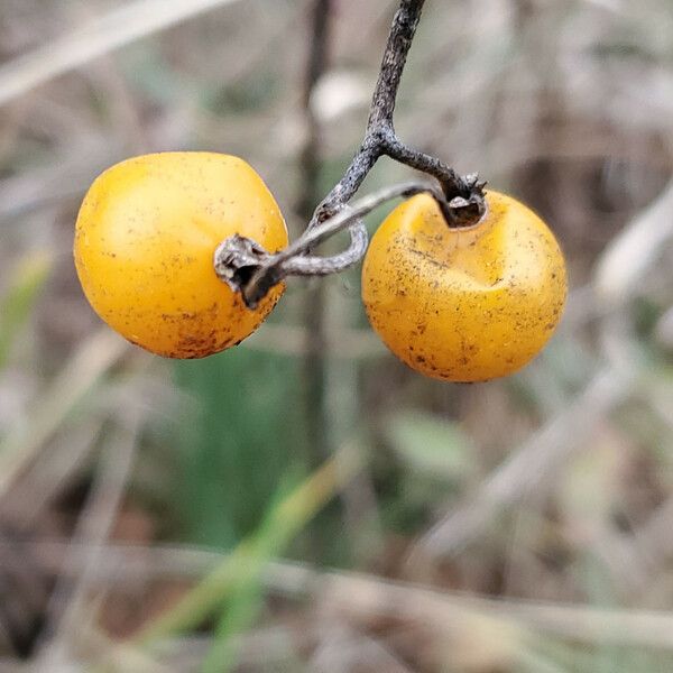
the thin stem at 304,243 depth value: 8 cm.
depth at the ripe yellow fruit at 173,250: 8 cm.
